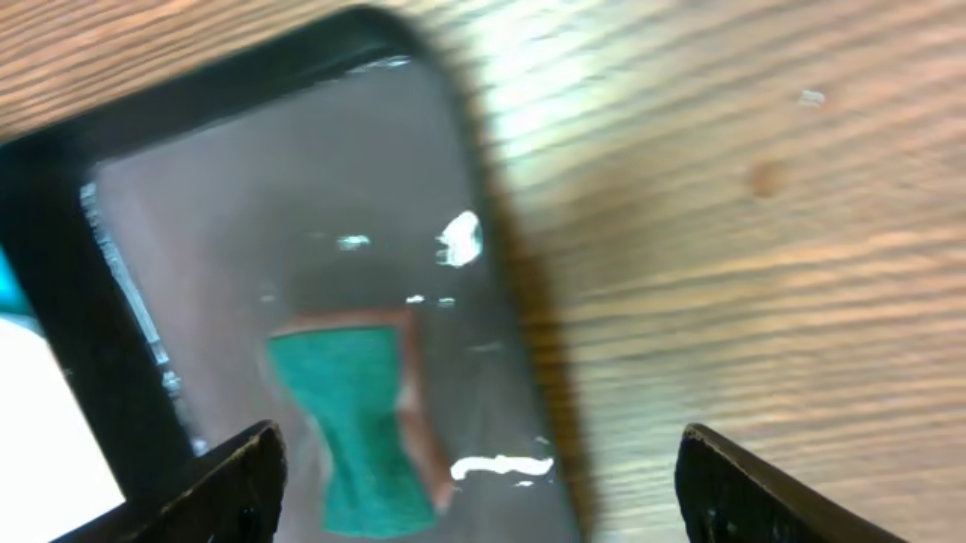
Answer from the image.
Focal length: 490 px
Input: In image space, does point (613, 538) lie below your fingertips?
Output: Yes.
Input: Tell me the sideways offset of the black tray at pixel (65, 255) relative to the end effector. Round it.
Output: My estimate is 0.18 metres left.
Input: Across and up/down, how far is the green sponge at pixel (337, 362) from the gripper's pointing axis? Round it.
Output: Move 0.06 metres left and 0.04 metres down.
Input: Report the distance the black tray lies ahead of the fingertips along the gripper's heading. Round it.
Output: Looks like 0.12 metres.
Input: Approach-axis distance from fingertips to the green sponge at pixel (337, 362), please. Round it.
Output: Close to 0.08 metres.
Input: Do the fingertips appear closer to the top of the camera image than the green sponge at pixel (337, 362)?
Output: No.
